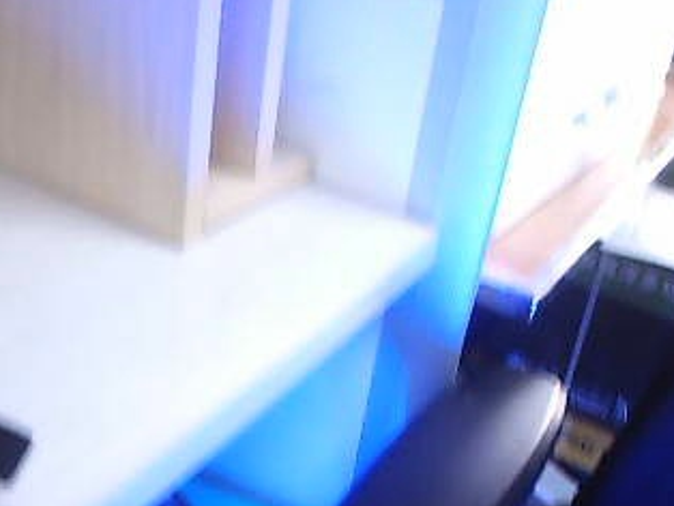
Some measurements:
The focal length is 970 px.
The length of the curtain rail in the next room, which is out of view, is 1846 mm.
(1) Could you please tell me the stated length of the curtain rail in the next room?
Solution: 1846 mm
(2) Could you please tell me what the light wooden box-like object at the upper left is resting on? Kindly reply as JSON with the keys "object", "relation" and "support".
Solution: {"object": "light wooden box-like object", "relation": "on", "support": "white surface"}
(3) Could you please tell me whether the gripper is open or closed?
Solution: The gripper can't be clearly seen.
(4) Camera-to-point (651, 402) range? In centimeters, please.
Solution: 68.9 cm
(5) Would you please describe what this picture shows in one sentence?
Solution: A blurry indoor view shows a white tabletop with a light wooden box-like object on it, a dark padded armrest-like shape below, and bright blue-tinted light around a cluttered background.
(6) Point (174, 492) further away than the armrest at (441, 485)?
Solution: yes
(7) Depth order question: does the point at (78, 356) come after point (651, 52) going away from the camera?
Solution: no
